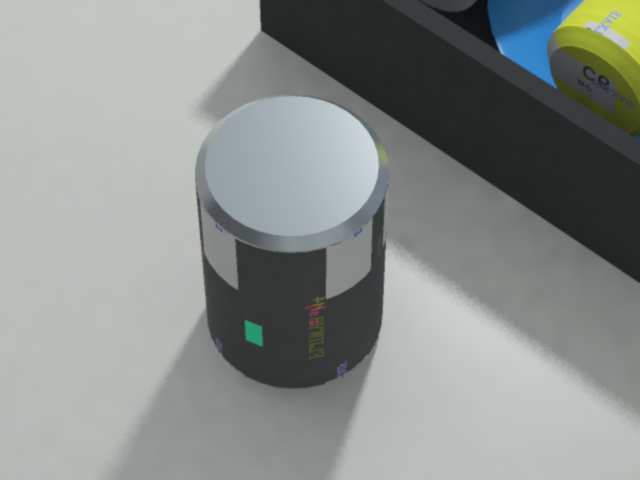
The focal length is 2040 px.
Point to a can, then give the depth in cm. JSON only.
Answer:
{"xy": [293, 239], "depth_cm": 75.5}

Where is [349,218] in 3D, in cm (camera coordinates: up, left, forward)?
(0.8, -1.1, 76.0)

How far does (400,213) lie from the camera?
2.937ft

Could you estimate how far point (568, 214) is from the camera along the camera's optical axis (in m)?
0.877

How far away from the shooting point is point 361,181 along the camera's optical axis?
769 mm

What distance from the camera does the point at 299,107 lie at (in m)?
0.789

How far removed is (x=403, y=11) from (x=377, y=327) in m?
0.135

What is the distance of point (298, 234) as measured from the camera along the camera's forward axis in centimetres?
75.6

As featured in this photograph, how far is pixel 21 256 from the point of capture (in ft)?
2.896

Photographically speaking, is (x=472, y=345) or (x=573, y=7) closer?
(x=472, y=345)

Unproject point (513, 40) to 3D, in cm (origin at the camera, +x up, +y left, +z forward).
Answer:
(9.0, -8.8, 92.5)

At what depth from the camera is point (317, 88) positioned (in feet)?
3.067

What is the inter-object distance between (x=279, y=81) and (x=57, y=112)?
0.336 ft

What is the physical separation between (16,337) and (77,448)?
2.38 inches

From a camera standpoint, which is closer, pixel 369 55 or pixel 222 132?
pixel 222 132

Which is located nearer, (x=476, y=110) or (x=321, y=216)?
(x=321, y=216)

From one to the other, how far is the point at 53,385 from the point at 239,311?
0.096 meters

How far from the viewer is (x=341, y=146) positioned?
2.554ft
